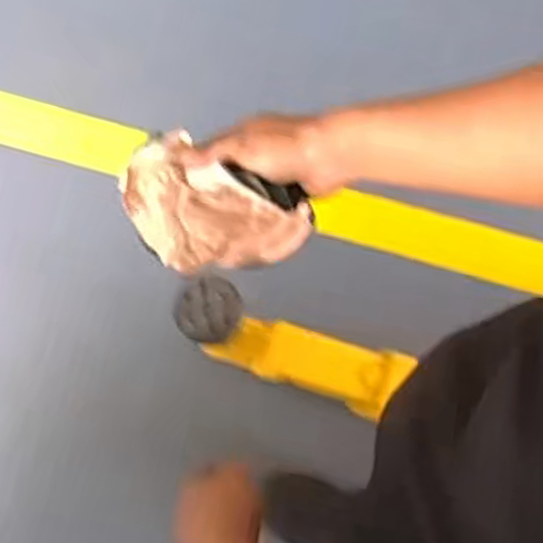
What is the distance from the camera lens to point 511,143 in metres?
0.502

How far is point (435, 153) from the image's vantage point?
1.765 feet

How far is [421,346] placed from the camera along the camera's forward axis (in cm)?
131.7

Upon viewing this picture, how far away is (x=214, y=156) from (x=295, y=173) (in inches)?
2.56

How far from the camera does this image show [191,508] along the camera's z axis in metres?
0.568

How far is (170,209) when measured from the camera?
668 mm

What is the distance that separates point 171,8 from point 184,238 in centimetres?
148.9

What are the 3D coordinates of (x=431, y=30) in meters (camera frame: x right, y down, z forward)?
(0.391, -0.588, 1.851)

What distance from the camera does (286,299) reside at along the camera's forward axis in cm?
134.9

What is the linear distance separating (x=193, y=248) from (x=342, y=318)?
69.3cm

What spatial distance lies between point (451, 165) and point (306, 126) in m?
0.113

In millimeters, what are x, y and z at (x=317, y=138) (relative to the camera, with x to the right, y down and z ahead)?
(34, -99, 573)

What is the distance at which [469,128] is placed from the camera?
517mm

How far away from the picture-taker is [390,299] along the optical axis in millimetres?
1359

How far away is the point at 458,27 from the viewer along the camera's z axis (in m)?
1.817

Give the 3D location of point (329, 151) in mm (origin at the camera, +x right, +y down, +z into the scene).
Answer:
(43, -89, 571)
